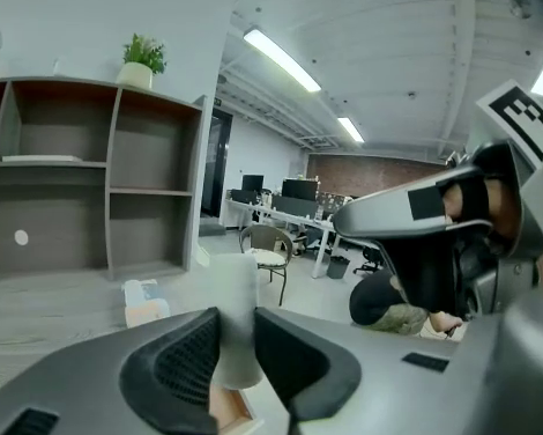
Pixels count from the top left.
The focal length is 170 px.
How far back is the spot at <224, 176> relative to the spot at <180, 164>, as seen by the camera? Approximately 298 cm
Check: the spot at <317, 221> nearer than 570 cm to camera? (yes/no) Yes
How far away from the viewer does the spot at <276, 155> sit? Approximately 441 cm
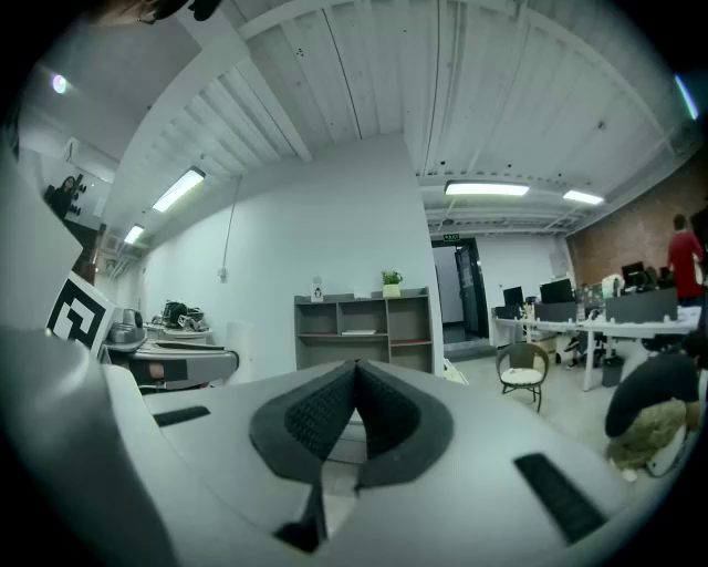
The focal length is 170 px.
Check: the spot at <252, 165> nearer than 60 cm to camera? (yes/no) No
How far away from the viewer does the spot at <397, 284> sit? Approximately 96 cm
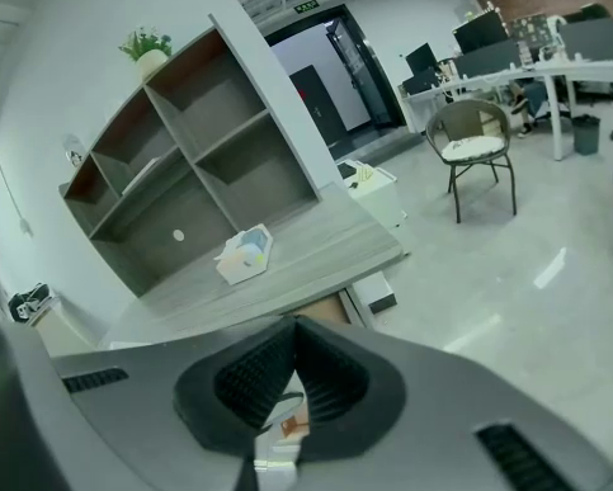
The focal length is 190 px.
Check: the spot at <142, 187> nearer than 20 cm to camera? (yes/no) No
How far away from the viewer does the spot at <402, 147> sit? Approximately 256 cm
